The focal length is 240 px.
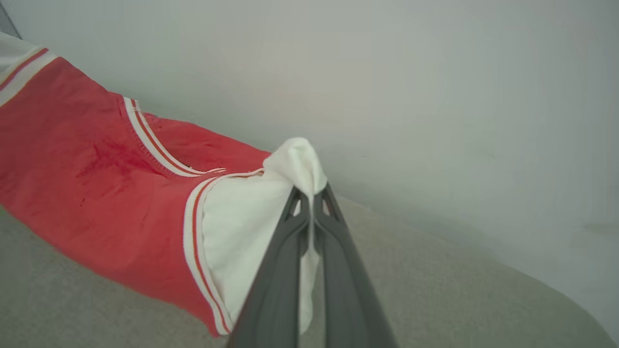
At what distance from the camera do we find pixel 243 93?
1.390 ft

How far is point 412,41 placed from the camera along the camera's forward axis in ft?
0.957

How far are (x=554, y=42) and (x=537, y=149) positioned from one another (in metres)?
0.140

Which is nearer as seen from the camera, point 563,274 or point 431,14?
point 431,14

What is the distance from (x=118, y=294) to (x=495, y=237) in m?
0.560

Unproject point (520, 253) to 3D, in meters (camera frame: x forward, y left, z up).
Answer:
(0.427, -0.401, -0.155)

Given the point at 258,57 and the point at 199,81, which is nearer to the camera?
the point at 258,57

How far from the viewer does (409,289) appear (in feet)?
0.829

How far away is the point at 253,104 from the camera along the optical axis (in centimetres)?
43.1

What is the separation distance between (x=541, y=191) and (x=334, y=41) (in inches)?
15.12

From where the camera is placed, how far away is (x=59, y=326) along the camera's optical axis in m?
0.170

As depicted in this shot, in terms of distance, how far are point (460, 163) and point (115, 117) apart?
0.483 m

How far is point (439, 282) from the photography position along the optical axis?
0.876ft

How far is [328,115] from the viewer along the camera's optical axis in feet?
1.292

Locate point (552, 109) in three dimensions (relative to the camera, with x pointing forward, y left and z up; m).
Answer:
(0.280, -0.307, 0.077)

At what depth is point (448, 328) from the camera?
0.752ft

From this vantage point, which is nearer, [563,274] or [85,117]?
[85,117]

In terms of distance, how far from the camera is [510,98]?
29.0cm

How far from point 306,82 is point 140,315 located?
0.345 meters

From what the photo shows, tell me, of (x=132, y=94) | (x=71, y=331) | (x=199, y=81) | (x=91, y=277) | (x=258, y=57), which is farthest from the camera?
(x=132, y=94)

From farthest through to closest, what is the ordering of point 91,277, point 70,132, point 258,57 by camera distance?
point 258,57 > point 70,132 > point 91,277

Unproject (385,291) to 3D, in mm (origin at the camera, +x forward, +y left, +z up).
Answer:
(245, -81, -126)

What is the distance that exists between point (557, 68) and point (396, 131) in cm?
19.6
